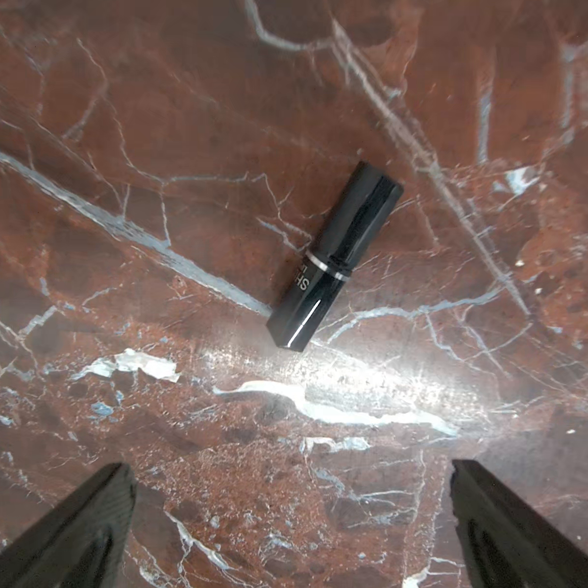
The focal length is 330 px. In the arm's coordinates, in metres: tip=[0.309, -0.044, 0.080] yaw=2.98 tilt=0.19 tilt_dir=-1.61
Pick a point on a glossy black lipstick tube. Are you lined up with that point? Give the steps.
Glossy black lipstick tube: at (335, 257)
Spot straight below the gripper: (292, 361)
Error right in the image ≈ 0.016 m
Error up in the image ≈ 0.052 m
Image right, in the arm's axes = (cos(yaw), sin(yaw)) = (cos(2.98), sin(2.98)) = (-0.987, 0.161)
Image up, in the arm's axes = (-sin(yaw), cos(yaw)) = (-0.161, -0.987)
Move = error right · image right + error up · image up = 0.016 · (-0.987, 0.161) + 0.052 · (-0.161, -0.987) = (-0.024, -0.049) m
Target = tip + move = (0.309, -0.044) + (-0.024, -0.049) = (0.285, -0.093) m
Length of the move = √((-0.024)² + (-0.049)²) = 0.055 m
Lined up (within 0.02 m)? 0.055 ≥ 0.02, so no
